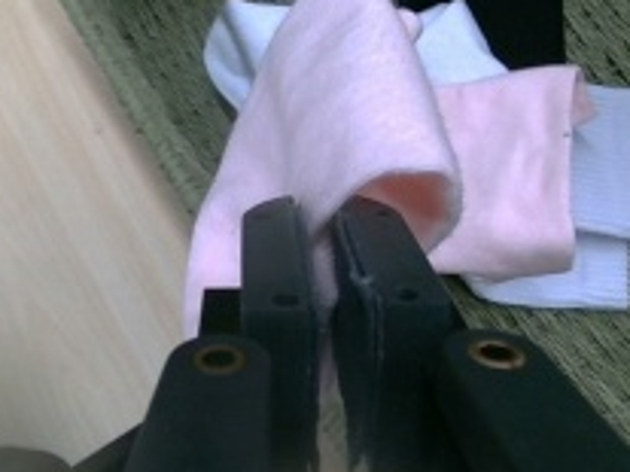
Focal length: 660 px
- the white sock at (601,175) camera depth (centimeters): 29.7
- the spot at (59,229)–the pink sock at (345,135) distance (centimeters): 25.9
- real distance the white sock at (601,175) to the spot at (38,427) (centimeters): 29.4
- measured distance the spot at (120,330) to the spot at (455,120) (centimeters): 19.1
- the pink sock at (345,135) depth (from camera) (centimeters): 12.1
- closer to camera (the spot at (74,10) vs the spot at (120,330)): spot at (74,10)
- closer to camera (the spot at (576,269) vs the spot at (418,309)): spot at (418,309)
